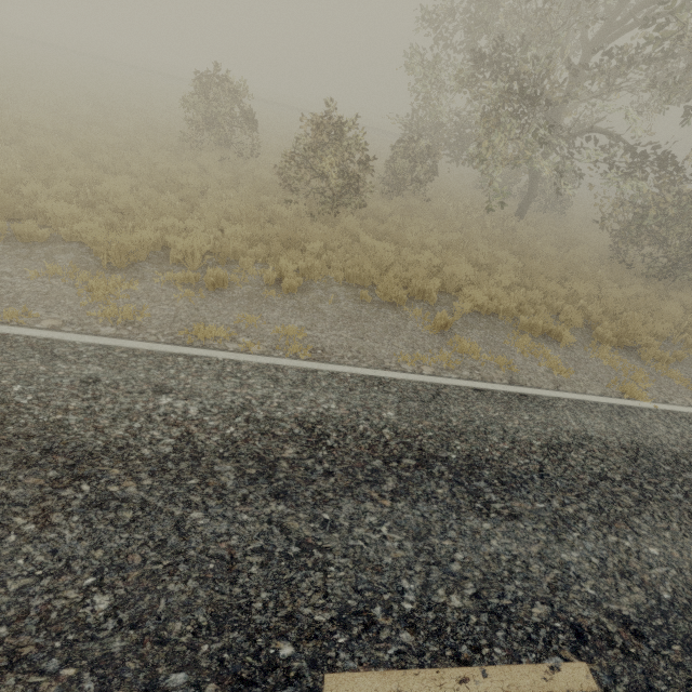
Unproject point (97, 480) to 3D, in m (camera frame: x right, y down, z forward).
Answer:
(-2.33, 1.26, 3.24)

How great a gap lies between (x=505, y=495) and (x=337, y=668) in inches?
101

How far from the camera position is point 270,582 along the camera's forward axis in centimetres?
289

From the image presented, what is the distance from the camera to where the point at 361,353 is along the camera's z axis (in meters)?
6.14

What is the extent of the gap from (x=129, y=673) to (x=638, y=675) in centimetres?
400

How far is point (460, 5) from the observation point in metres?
15.1

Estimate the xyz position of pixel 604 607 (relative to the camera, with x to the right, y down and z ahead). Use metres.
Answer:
(2.47, 2.49, 3.30)

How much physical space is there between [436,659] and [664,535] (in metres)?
3.38

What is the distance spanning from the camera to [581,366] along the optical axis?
24.5ft

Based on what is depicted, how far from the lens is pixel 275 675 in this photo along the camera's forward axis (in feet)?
8.03

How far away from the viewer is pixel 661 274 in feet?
42.8

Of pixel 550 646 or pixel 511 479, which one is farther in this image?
pixel 511 479

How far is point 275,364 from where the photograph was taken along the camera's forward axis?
517 cm

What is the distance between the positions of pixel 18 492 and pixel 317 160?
9.82 m

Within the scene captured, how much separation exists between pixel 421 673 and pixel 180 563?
2.07 meters

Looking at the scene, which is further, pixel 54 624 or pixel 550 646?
pixel 550 646

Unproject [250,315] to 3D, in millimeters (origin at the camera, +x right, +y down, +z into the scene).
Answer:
(-1680, -541, 6074)

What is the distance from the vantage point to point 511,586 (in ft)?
10.7

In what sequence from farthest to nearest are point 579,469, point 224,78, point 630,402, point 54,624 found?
point 224,78 → point 630,402 → point 579,469 → point 54,624

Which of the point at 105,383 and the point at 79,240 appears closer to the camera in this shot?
the point at 105,383

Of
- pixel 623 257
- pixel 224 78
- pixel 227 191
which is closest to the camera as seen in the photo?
pixel 227 191
